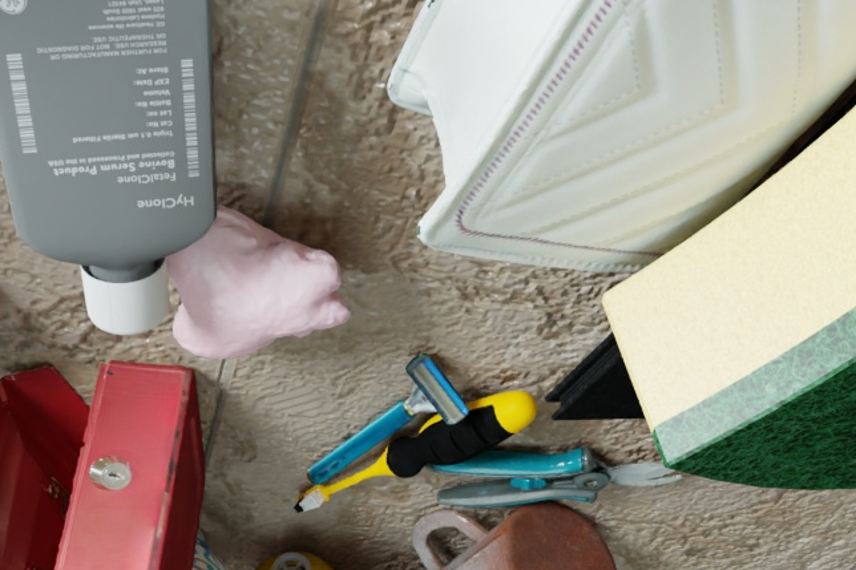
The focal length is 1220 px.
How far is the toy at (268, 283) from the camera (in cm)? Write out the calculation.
Edge pixels: (169, 282), (341, 282)
True size across the view ≈ 8.1 cm
Apparent size = 341 − 169 = 172 px
Depth = focal length × true size / apparent size = 1220 × 8.1 / 172 = 57.5 cm
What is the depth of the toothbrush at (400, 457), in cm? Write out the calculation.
Edge pixels: (302, 493), (536, 404)
True size across the view ≈ 14.7 cm
Apparent size = √((536 − 302)² + (493 − 404)²) = 250 px
Depth = focal length × true size / apparent size = 1220 × 14.7 / 250 = 71.7 cm
